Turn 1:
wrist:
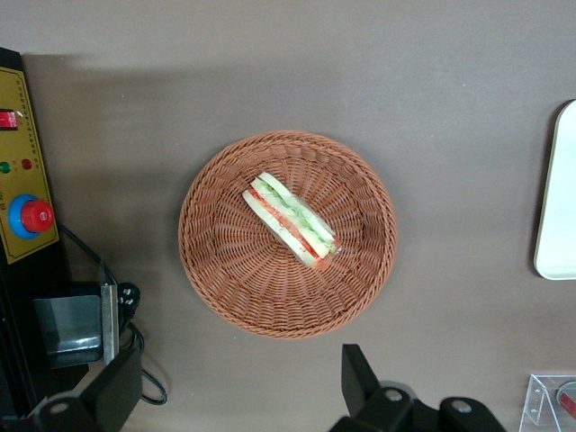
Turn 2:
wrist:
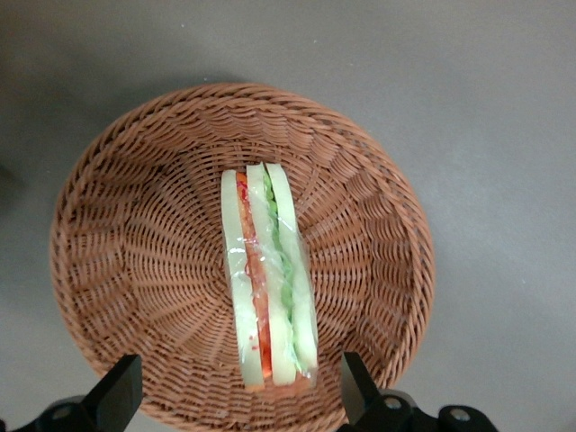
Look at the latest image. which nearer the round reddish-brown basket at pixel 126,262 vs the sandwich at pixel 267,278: The sandwich
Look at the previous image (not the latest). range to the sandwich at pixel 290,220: 16.5 in
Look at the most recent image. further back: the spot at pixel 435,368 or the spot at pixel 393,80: The spot at pixel 435,368
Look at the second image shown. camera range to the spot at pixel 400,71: 10.6 in
